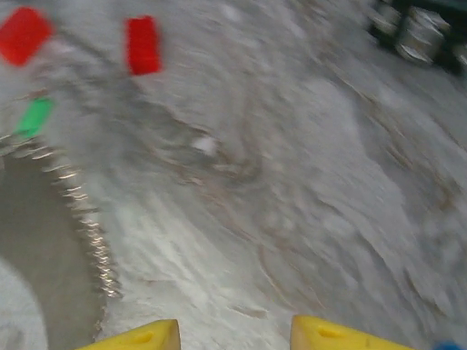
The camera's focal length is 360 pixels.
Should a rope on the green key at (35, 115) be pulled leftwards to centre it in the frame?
No

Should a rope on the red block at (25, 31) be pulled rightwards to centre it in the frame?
Yes

